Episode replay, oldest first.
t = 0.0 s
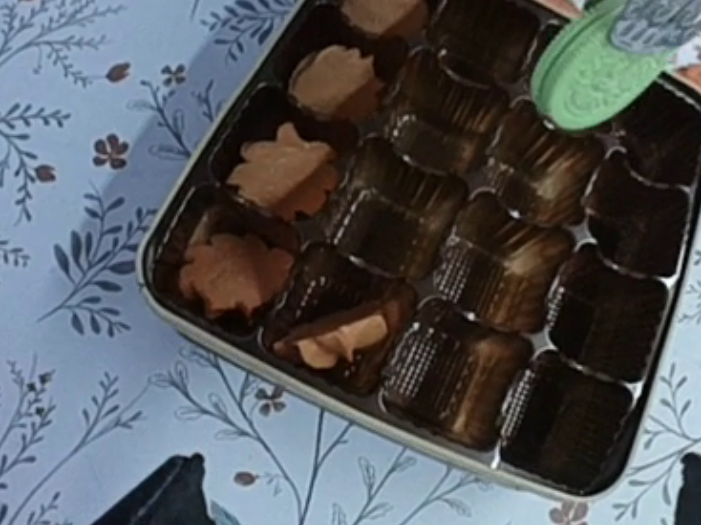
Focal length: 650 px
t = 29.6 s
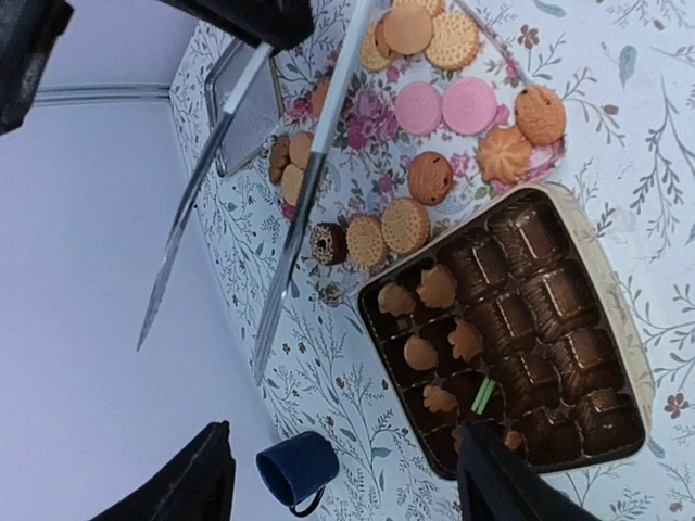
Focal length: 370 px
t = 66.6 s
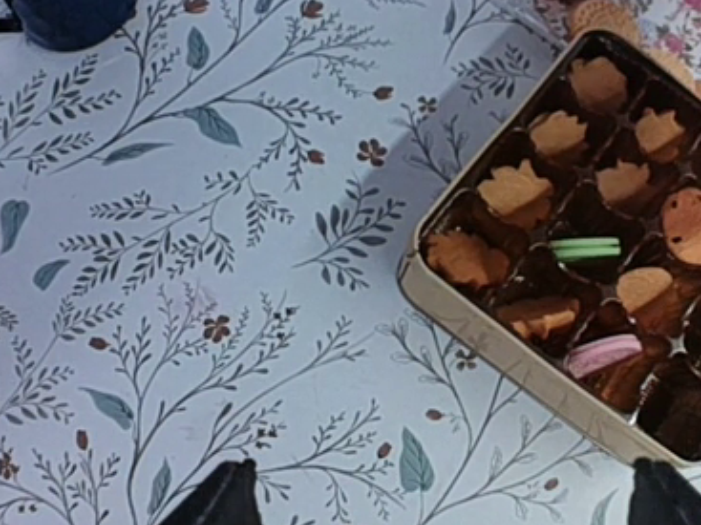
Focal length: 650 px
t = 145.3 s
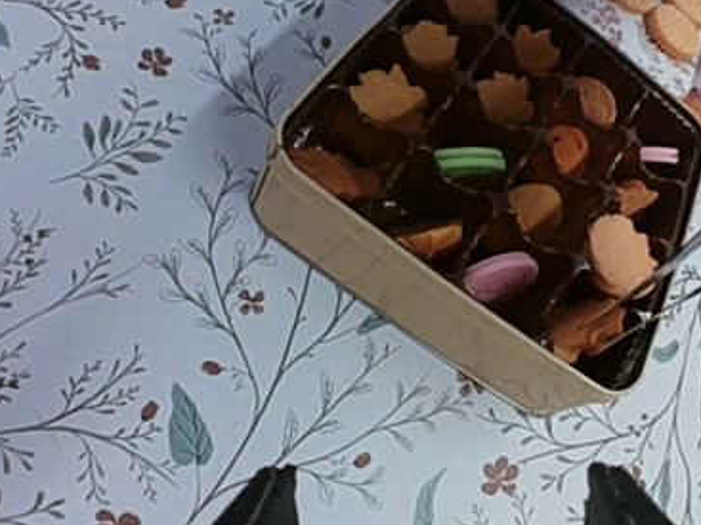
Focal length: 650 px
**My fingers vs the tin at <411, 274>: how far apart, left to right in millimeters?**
12 millimeters left

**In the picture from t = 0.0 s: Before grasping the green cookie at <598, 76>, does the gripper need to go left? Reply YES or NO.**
NO

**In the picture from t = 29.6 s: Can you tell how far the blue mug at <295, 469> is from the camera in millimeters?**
~418 millimeters

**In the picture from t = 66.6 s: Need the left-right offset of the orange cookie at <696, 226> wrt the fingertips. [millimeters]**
130 millimeters right

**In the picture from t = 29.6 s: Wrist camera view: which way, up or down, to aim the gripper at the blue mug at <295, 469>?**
Down

